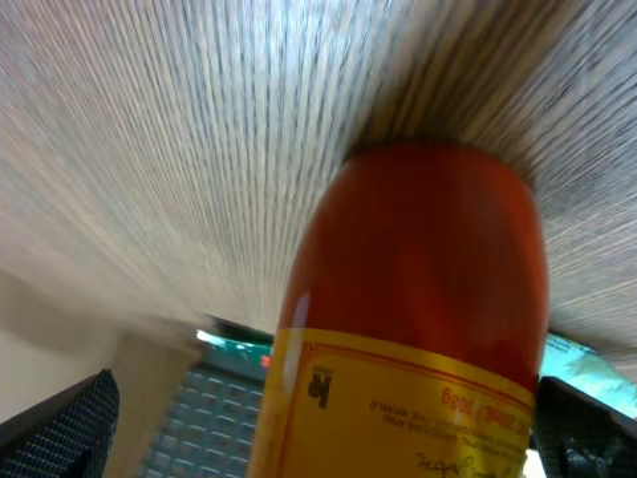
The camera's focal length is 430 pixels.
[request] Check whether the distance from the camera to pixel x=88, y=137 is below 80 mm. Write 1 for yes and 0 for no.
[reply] 0
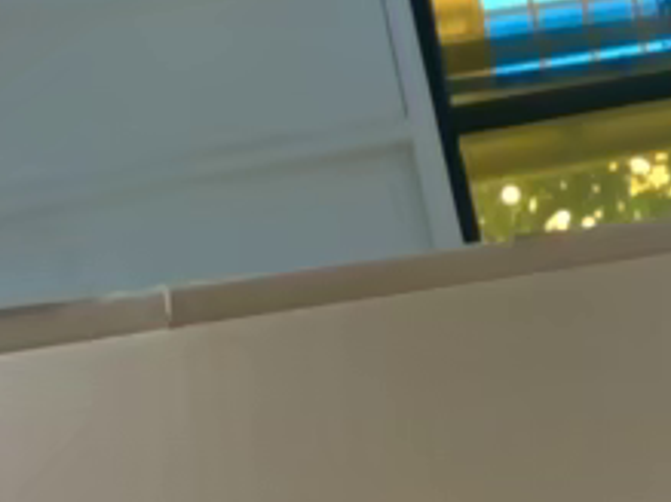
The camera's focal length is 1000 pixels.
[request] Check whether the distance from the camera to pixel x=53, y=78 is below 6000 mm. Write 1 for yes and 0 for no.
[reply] 1
